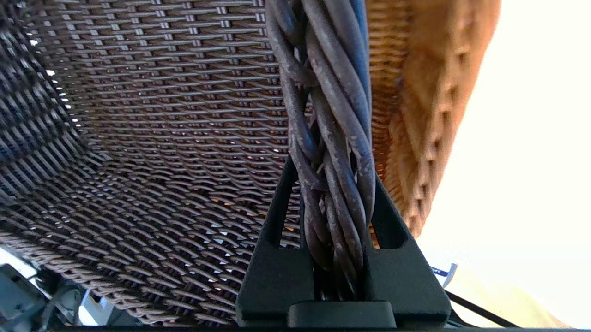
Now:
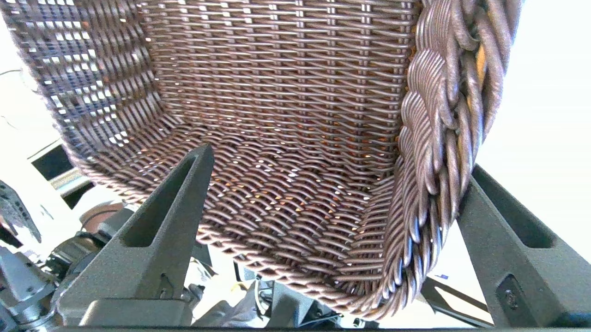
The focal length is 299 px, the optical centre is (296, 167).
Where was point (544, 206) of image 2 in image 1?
[562, 219]
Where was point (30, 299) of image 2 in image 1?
[19, 317]
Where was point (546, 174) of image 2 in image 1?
[566, 186]
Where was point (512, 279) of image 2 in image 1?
on the gripper
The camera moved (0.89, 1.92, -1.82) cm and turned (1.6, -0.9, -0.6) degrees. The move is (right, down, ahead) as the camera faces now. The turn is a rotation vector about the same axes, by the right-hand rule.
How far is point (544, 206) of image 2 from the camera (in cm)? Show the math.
Match in image 1: (562, 219)
Lens distortion: small
Corrected for the turn = (562, 219) rotated by (-1.6, 0.9, 0.6) degrees = (571, 231)
Parallax in x = 571 - 544 = 27 px
Pixels from centre = 571 - 296 = 275 px
Depth = (focal length · move right - pixels from centre · move ahead) / parallax = (299 · 0.89 - 275 · (-1.82)) / 27 = (266.11 - (-500.5)) / 27 = 766.61 / 27 = 28.4 cm
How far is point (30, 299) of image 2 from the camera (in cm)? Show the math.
Match in image 1: (19, 317)
Lens distortion: small
Corrected for the turn = (19, 317) rotated by (-1.6, 0.9, 0.6) degrees = (22, 322)
Parallax in y = 322 - 299 = 23 px
Pixels from centre = 322 - 167 = 155 px
Depth = (focal length · move down - pixels from centre · move ahead) / parallax = (299 · 1.92 - 155 · (-1.82)) / 23 = (574.08 - (-282.1)) / 23 = 856.18 / 23 = 37.2 cm
